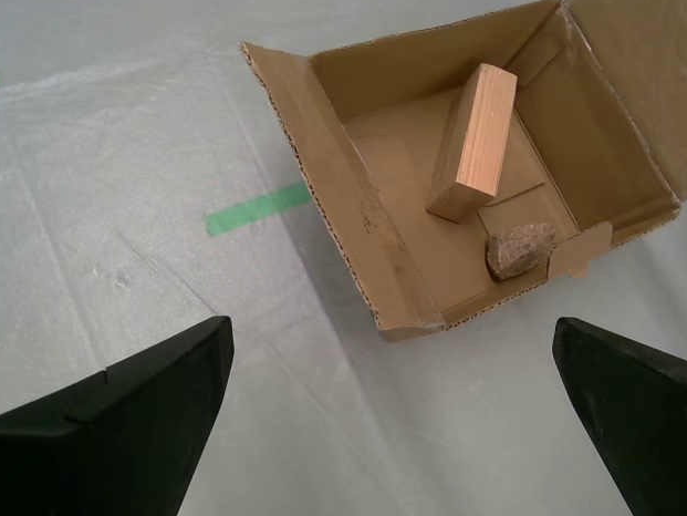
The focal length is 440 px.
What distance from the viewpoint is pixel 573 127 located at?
395 mm

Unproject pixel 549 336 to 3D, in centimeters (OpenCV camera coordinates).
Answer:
(19.1, 7.3, 39.6)

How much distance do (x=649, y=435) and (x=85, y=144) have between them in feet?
1.329

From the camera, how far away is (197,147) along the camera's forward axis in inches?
14.85

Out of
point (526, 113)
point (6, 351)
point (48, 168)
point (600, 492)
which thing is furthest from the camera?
point (526, 113)

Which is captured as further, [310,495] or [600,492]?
[600,492]

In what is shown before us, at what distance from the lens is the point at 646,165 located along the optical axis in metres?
0.346

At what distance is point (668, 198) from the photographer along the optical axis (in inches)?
13.32

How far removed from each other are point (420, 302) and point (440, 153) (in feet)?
0.700

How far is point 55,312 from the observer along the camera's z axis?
0.315 metres

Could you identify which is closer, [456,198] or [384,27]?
[456,198]

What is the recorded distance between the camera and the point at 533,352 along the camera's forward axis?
15.32 inches

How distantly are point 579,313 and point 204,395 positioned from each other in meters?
0.410

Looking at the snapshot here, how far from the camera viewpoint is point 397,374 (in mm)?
359

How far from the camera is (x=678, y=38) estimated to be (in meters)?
0.309

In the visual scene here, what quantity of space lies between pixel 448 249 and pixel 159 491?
1.140ft

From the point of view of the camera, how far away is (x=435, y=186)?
39.4 centimetres

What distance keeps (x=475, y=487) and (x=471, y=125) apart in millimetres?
298

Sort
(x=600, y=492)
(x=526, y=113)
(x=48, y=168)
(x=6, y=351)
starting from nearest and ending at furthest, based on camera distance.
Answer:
(x=6, y=351)
(x=48, y=168)
(x=600, y=492)
(x=526, y=113)

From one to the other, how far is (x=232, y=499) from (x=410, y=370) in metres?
0.167

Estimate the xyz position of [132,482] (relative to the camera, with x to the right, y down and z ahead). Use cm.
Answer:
(-3.3, 3.5, 6.6)

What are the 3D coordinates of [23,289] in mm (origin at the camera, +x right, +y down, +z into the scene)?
(-232, 23, 315)

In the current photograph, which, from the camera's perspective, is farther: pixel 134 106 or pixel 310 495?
pixel 134 106
